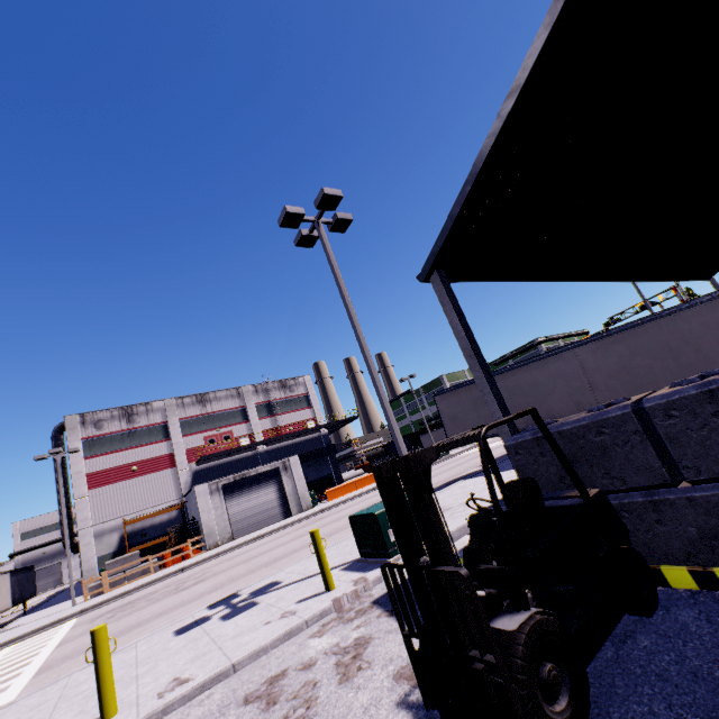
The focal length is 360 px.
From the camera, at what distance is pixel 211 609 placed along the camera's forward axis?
930 cm

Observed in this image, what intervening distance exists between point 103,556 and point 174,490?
6959mm

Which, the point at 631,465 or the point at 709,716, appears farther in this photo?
the point at 631,465

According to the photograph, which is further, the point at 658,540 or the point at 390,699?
the point at 658,540

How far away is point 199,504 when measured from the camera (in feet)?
91.5

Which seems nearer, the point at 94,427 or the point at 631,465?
the point at 631,465

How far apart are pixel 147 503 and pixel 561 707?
126ft

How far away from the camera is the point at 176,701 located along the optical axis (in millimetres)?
5086

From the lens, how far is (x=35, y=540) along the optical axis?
7506 centimetres

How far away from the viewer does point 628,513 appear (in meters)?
4.36

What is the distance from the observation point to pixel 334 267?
11000mm

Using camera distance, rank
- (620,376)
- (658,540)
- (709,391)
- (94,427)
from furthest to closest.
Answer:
(94,427) > (620,376) > (658,540) > (709,391)

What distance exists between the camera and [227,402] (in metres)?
40.3

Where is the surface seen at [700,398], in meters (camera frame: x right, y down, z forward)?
(3.50, 0.40, 3.69)

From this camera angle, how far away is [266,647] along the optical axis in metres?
5.84

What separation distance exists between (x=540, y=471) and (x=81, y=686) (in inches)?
373

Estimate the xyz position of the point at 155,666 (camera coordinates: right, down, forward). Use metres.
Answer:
(-3.75, 5.65, 6.61)

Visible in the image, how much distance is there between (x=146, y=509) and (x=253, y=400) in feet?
47.5

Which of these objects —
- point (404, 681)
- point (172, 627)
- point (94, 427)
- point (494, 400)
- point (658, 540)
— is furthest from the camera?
point (94, 427)

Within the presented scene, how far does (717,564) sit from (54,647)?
19.6 metres

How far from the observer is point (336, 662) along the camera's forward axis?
15.6 ft

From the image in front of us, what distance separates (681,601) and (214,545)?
1182 inches

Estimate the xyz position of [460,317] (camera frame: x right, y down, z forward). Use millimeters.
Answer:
(2057, -862, 7355)
